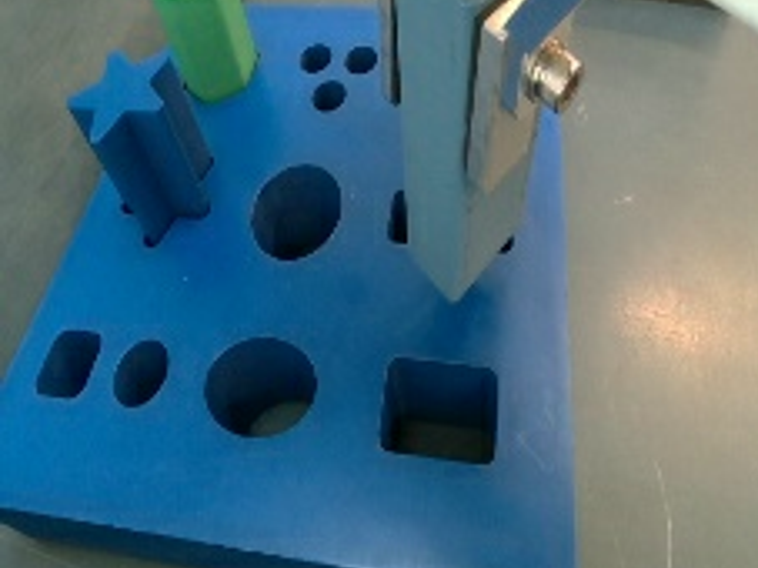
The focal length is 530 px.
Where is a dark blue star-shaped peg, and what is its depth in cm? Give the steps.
Location: (141, 125)
Edge pixels: (105, 165), (191, 115)
Span in the image = √((191 − 105)² + (165 − 115)²) = 99 px
Physical span ≈ 4.3 cm
Depth = focal length × physical span ÷ span in the image = 530 × 4.3 ÷ 99 = 23.0 cm
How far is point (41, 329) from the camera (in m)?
0.226
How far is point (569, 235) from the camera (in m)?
0.290
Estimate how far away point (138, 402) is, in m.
0.229
